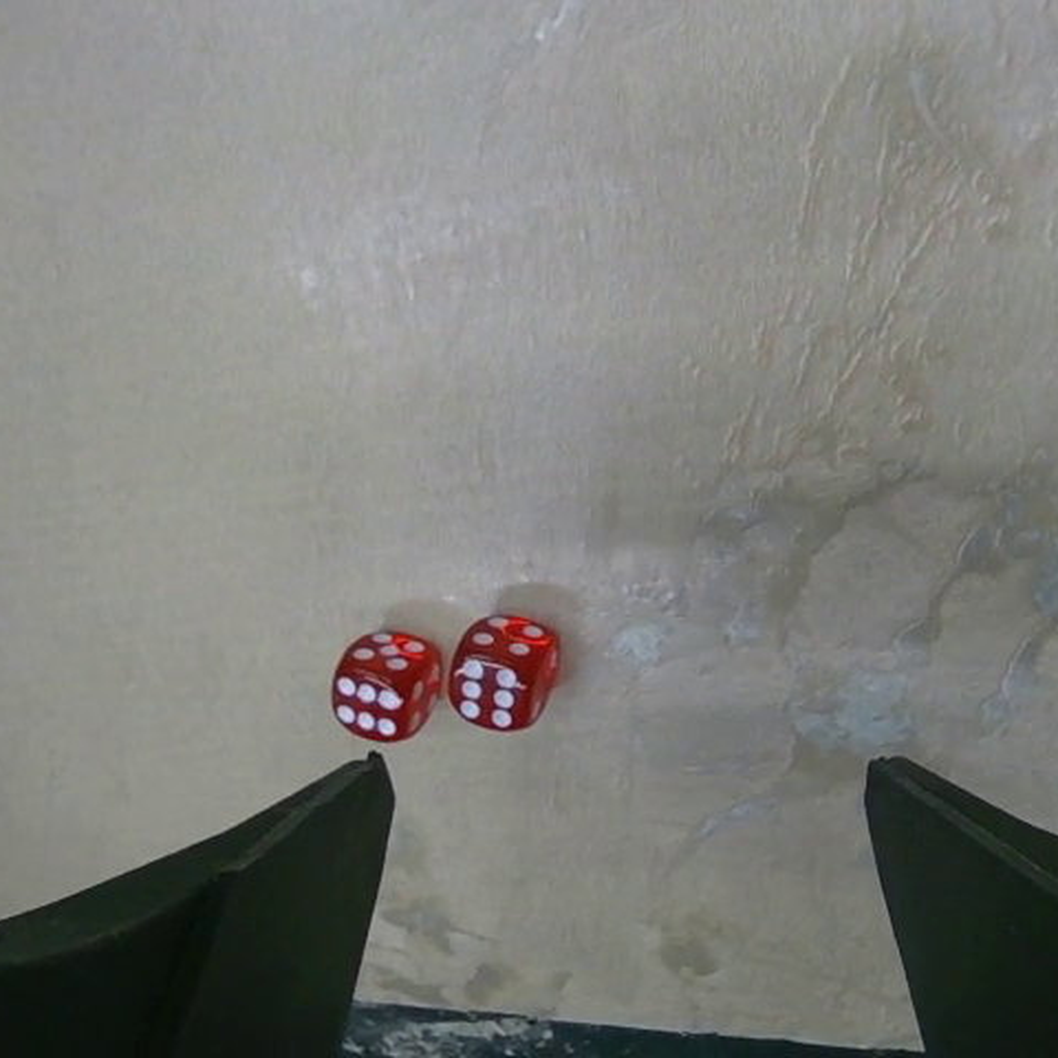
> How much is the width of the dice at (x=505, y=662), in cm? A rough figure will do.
Approx. 2cm
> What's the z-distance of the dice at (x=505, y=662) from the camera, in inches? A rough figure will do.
Approx. 7in
